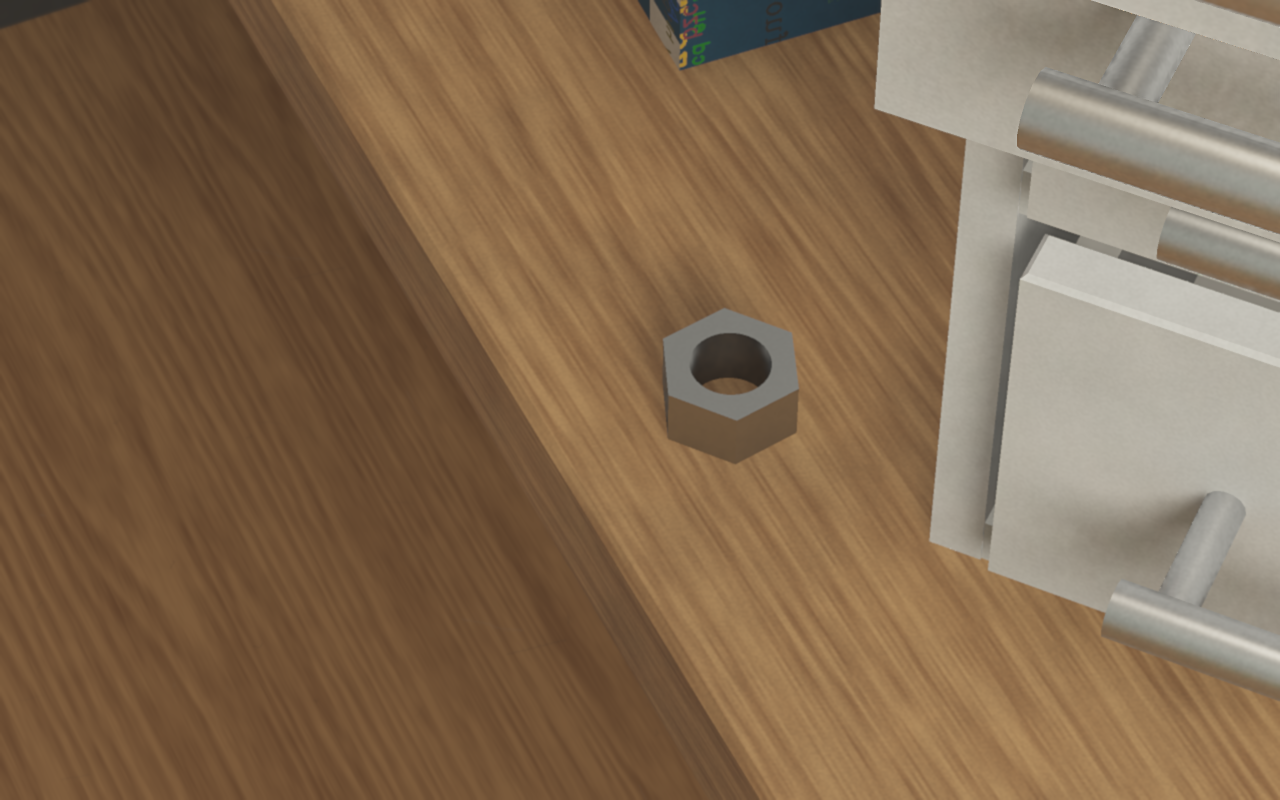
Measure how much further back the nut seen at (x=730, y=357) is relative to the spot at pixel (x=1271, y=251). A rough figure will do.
Roughly 7 inches farther from the camera.
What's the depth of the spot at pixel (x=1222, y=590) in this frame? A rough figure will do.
The depth is 29 inches.
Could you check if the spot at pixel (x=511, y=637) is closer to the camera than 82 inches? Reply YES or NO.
YES
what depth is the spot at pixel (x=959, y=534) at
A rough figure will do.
Somewhere near 31 inches.
